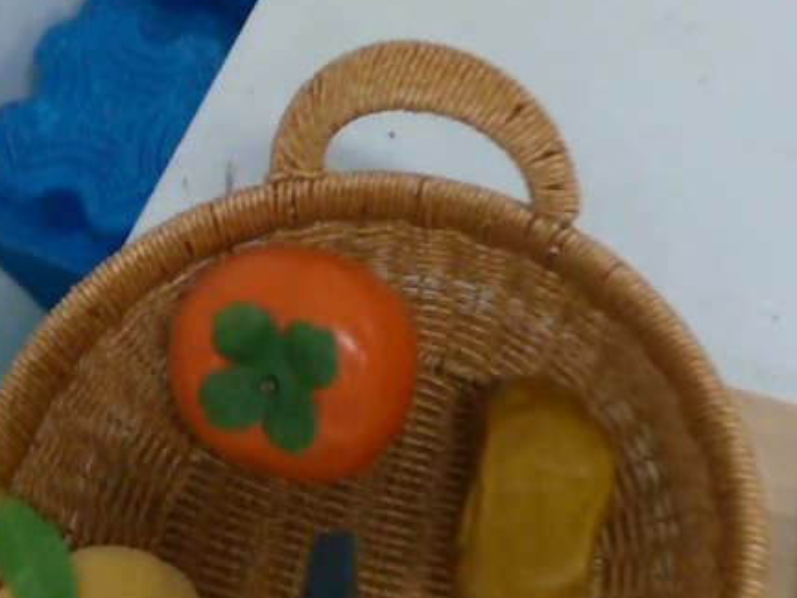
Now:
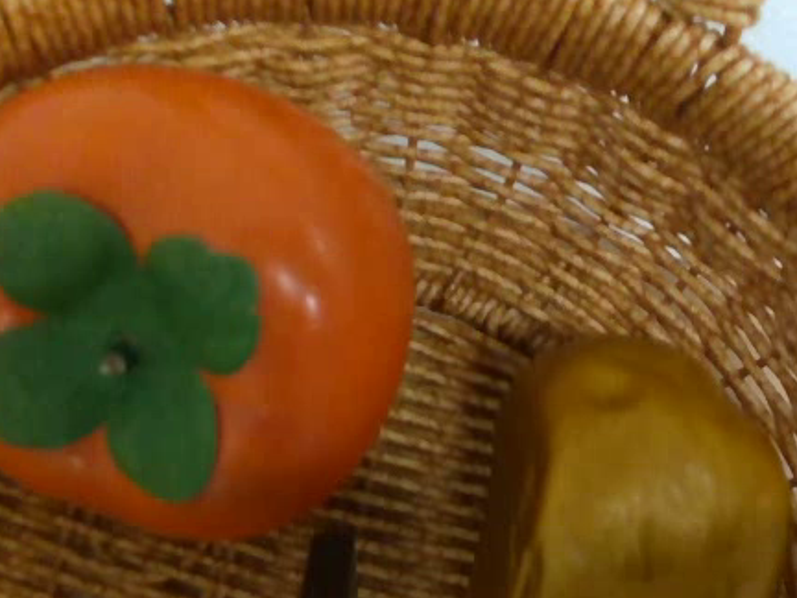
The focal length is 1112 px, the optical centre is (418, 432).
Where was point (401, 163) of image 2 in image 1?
[416, 290]
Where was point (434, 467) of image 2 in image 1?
[436, 459]
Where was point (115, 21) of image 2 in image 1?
[266, 222]
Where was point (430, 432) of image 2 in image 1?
[434, 440]
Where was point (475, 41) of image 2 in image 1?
[448, 227]
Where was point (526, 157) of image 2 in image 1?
[483, 285]
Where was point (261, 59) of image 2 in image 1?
[339, 239]
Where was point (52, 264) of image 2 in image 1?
[239, 338]
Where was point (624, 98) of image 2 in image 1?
[523, 254]
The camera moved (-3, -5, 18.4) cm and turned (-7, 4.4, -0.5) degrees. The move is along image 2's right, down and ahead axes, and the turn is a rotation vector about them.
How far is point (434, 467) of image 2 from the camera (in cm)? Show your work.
Same point in image 1: (436, 459)
Lens distortion: small
Without the rotation = (436, 459) rotated by (7, -4.4, 0.5) degrees = (351, 322)
Parallax in y = 322 − 467 = -145 px
Pixels from centre = 322 − 432 = -110 px
Depth = (focal length × move down − pixels from centre × move ahead) / parallax = (1112 × (-5) − (-110) × 18.4) / (-145) = (-5560 − (-2024)) / (-145) = -3536 / (-145) = 24.4 cm
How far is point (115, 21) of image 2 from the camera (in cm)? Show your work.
Same point in image 1: (266, 222)
Lens distortion: small
Without the rotation = (266, 222) rotated by (7, -4.4, 0.5) degrees = (174, 71)
Parallax in x = 174 − 115 = 59 px
Pixels from centre = 174 − 418 = -244 px
Depth = (focal length × move right − pixels from centre × move ahead) / parallax = (1112 × (-3) − (-244) × 18.4) / 59 = (-3336 − (-4489.6)) / 59 = 1153.6 / 59 = 19.6 cm
